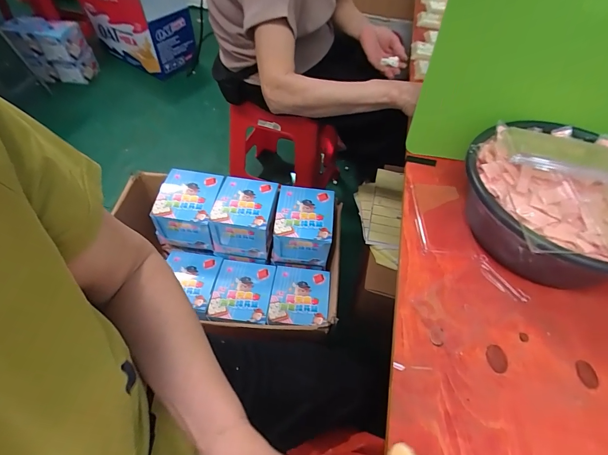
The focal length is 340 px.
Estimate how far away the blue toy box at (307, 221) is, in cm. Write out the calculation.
Endpoints: (308, 188), (299, 264)
Real span ≈ 20.6 cm
Span in pixels = √((308 − 299)² + (264 − 188)²) = 77 px
Depth = focal length × real span / span in pixels = 340 × 20.6 / 77 = 91.0 cm
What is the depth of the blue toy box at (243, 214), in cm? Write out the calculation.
Endpoints: (249, 179), (237, 257)
Real span ≈ 21.3 cm
Span in pixels = √((249 − 237)² + (257 − 179)²) = 79 px
Depth = focal length × real span / span in pixels = 340 × 21.3 / 79 = 91.7 cm
